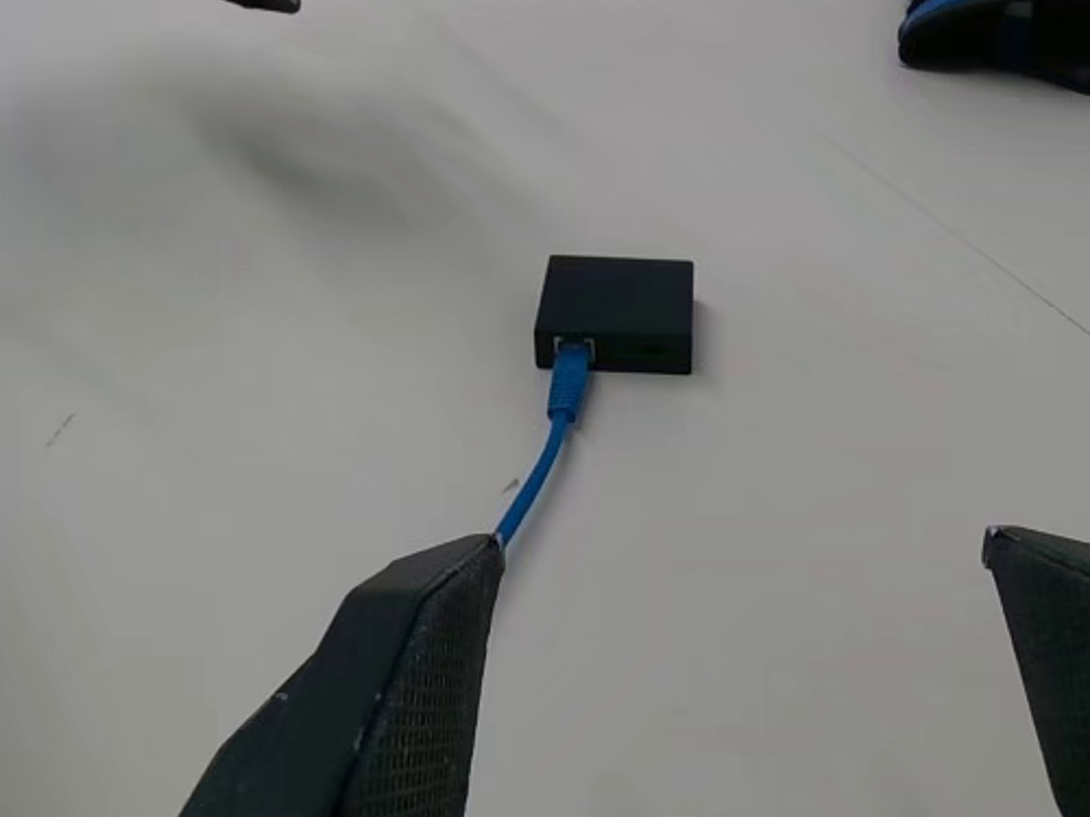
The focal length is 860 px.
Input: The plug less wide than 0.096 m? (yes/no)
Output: Yes
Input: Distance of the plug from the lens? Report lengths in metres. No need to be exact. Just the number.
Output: 0.29
